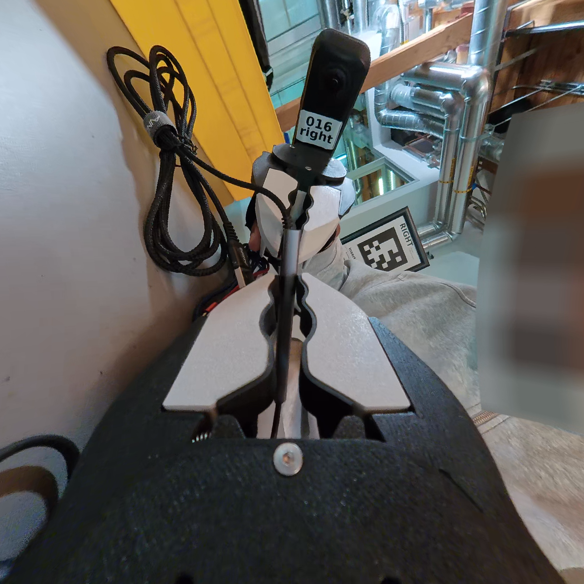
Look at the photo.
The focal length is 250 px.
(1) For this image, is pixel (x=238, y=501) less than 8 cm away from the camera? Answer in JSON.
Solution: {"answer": true}
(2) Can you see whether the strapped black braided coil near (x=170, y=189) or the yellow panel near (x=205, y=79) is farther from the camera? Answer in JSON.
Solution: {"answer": "yellow panel"}
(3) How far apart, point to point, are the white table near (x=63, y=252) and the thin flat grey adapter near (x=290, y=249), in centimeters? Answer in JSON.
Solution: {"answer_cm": 9.0}
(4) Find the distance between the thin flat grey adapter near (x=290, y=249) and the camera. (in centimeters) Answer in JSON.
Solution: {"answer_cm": 12.5}
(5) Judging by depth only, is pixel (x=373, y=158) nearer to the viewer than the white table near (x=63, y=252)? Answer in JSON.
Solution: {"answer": false}
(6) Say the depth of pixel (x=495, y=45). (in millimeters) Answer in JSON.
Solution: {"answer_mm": 1950}
